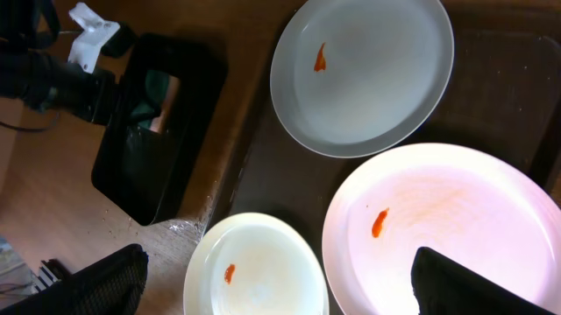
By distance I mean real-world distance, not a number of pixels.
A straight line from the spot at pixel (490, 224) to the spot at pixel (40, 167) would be 849 mm long.
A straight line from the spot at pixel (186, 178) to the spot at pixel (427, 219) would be 313 mm long.
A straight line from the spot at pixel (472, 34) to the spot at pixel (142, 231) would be 505 mm long.
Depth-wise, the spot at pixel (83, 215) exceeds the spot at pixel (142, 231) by 89 mm.
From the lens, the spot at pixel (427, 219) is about 260 mm away.
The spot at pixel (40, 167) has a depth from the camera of 660 mm.
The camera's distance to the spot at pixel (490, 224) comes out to 237 mm.
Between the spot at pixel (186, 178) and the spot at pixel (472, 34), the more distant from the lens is the spot at pixel (186, 178).
